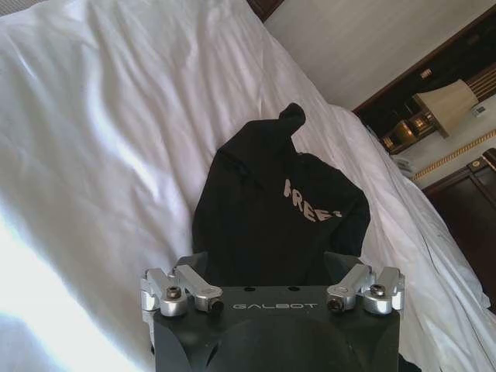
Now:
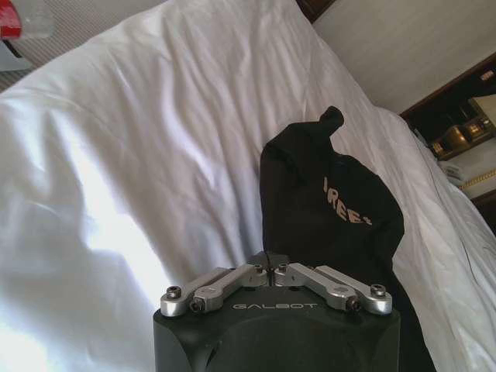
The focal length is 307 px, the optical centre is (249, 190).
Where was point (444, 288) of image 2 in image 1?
[409, 282]
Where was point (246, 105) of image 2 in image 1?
[195, 103]
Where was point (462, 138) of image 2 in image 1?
[409, 132]
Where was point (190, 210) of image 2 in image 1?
[127, 231]
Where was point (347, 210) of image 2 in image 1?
[315, 210]
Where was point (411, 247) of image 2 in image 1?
[376, 243]
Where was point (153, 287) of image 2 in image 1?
[72, 346]
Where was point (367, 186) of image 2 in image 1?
[330, 184]
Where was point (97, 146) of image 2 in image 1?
out of view
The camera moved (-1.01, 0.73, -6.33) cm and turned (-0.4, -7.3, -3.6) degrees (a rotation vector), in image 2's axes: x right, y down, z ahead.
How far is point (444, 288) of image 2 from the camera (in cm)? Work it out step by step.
In image 1: (409, 282)
Lens distortion: small
With the camera's turn undone = (409, 282) rotated by (0.4, 7.3, 3.6) degrees = (455, 299)
Disparity in x = 455 - 444 = 11 px
Pixels from centre = 455 - 249 = 206 px
Depth = (focal length * move right - pixels from centre * move ahead) / disparity = (307 * (-1.01) - 206 * (-6.33)) / 11 = (-310.07 - (-1303.98)) / 11 = 993.91 / 11 = 90.4 cm
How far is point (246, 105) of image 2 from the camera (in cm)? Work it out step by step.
In image 1: (195, 103)
Lens distortion: small
With the camera's turn undone = (195, 103) rotated by (0.4, 7.3, 3.6) degrees = (240, 100)
Disparity in x = 240 - 246 = -6 px, too small to triangulate
Depth ≈ 60.7 cm
